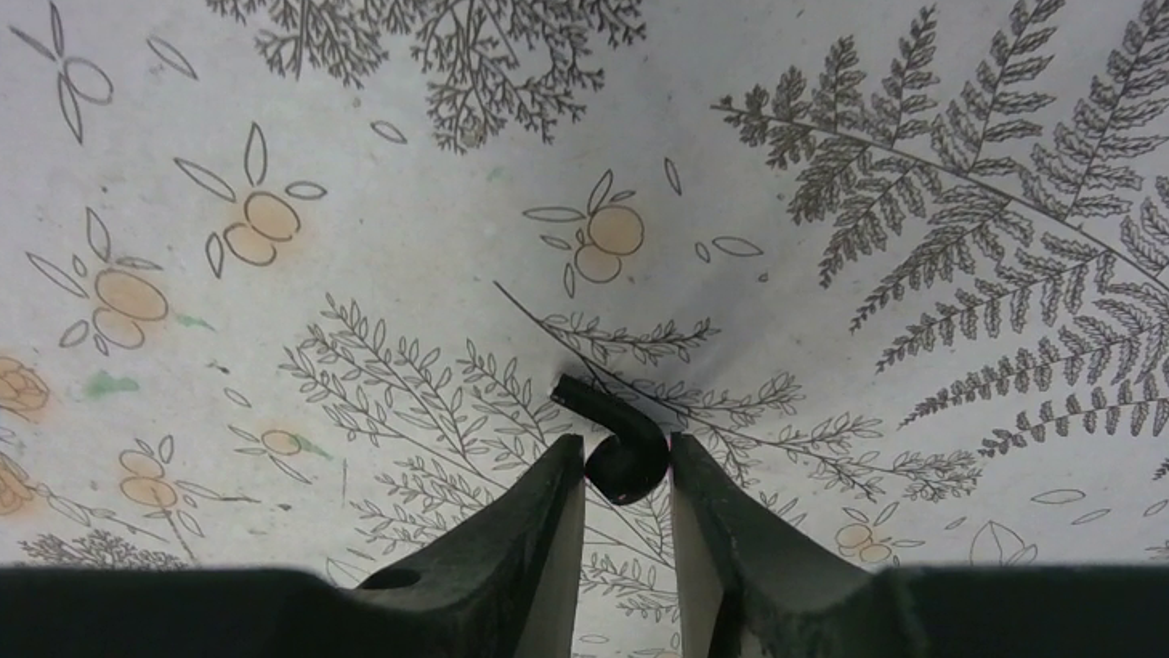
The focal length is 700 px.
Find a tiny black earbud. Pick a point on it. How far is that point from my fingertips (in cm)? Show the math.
Where the fingertips would meet: pixel (626, 448), depth ≈ 14.9 cm
Tiny black earbud: pixel (621, 464), depth ≈ 14.6 cm
Forward = object depth - fingertip depth = 14.6 - 14.9 = -0.3 cm
Right of the fingertips ≈ -0.1 cm
Down from the fingertips ≈ 0.3 cm
Distance = √(forward² + right² + down²) = √((-0.3)² + (-0.1)² + 0.3²) = 0.4 cm
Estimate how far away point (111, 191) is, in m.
0.119
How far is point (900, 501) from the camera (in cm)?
16.9
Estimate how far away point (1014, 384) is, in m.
0.145
